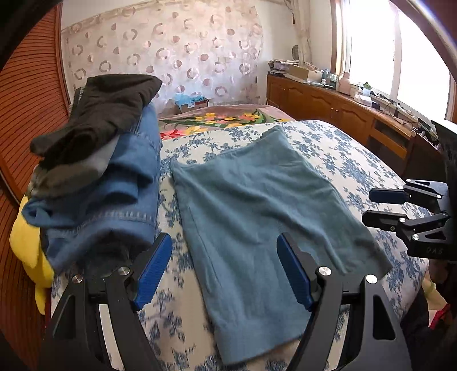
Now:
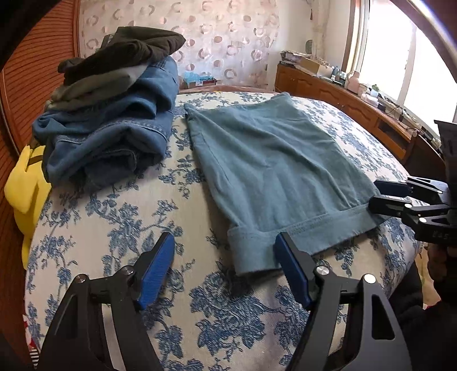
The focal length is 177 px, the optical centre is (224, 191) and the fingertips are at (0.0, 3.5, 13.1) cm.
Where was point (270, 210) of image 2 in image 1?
[260, 299]
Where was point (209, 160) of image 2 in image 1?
[198, 247]
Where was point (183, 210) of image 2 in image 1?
[180, 300]
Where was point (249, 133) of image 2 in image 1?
[239, 197]
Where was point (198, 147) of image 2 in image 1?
[186, 229]
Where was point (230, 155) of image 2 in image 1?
[219, 232]
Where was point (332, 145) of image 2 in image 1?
[330, 195]
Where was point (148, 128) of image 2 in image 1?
[132, 218]
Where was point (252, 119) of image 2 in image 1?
[242, 175]
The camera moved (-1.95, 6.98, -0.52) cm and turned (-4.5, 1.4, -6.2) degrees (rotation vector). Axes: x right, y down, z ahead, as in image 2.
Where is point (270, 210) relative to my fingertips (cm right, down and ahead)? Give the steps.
In image 1: (260, 299)
Lens distortion: too large to triangulate
Estimated depth ≈ 14.3 cm
Right of the camera ≈ 3.9 cm
Down from the camera ≈ 1.5 cm
From the fingertips = (right, down, depth) − fingertips = (3.9, 1.5, 14.3) − (0.0, 3.5, 13.1) = (3.9, -2.0, 1.2) cm
Would closing now pinch that exact spot? no
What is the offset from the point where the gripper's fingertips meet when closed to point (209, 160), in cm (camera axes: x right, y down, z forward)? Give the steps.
In image 1: (198, 247)
Lens distortion: small
Without the rotation = (198, 247) rotated by (4.5, -1.4, 6.2) degrees = (189, 229)
Disparity in y = 229 − 160 = 69 px
Pixels from centre = 229 − 191 = 38 px
Depth = (focal length × move down − pixels from centre × move ahead) ÷ disparity = (177 × 6.98 − 38 × (-0.52)) ÷ 69 = (1235.46 − (-19.76)) ÷ 69 = 1255.22 ÷ 69 = 18.2 cm
Right of the camera = (x − centre x) × depth ÷ focal length = (209 − 224) × 18.2 ÷ 177 = -1.5 cm
Down from the camera = (y − centre y) × depth ÷ focal length = (160 − 191) × 18.2 ÷ 177 = -3.2 cm
From the fingertips = (right, down, depth) − fingertips = (-1.5, -3.2, 18.2) − (0.0, 3.5, 13.1) = (-1.5, -6.7, 5.1) cm
Would closing now pinch that exact spot? no
